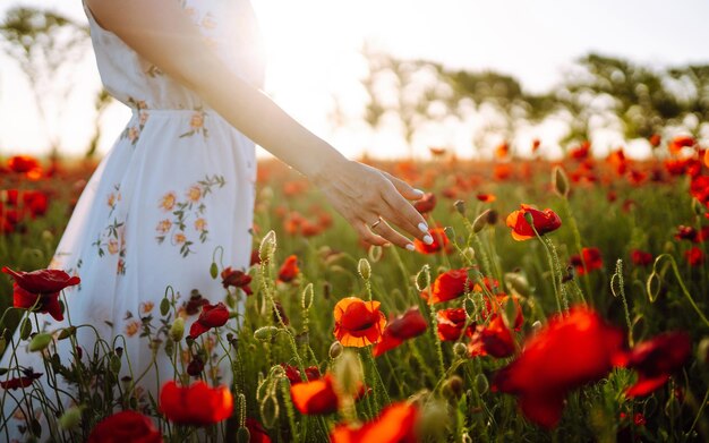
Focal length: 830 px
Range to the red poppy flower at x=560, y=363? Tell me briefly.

That's 19.4 in.

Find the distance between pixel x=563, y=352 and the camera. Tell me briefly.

Roughly 19.3 in.

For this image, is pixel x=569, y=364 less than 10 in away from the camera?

nope

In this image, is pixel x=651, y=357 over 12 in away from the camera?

yep

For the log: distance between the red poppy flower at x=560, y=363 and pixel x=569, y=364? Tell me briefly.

Best guess: 0.2 in.

